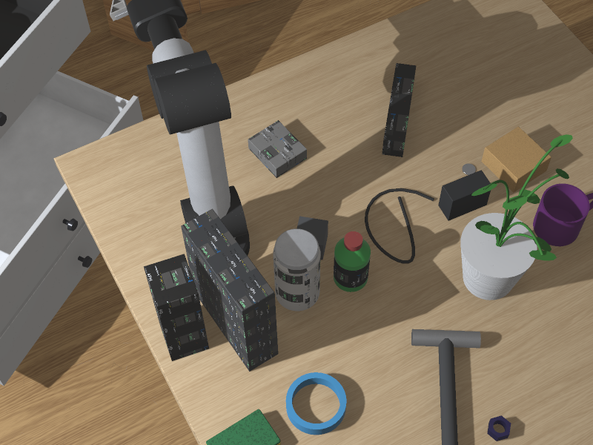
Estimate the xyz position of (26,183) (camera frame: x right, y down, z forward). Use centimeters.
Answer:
(-62.1, -8.9, 228.3)

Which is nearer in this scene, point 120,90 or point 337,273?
point 337,273

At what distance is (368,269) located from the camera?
1.67 meters

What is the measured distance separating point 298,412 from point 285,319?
0.545 feet

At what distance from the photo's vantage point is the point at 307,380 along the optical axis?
5.191 ft

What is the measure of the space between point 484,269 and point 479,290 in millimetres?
77

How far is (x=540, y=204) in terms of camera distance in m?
1.70

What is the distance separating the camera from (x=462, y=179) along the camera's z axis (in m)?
1.73

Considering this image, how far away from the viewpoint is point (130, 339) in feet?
7.96

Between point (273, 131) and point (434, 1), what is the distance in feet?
1.58

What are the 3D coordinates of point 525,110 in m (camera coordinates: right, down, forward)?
(0.437, -0.214, 1.892)

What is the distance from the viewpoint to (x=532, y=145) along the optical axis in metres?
1.79

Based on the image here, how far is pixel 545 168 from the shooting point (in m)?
1.80

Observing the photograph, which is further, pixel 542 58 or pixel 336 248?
pixel 542 58

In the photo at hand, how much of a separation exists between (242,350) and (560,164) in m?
0.69

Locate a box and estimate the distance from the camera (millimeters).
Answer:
(399, 110), 1835 millimeters

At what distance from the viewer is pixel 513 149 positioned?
1789mm

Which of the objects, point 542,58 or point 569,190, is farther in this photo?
point 542,58
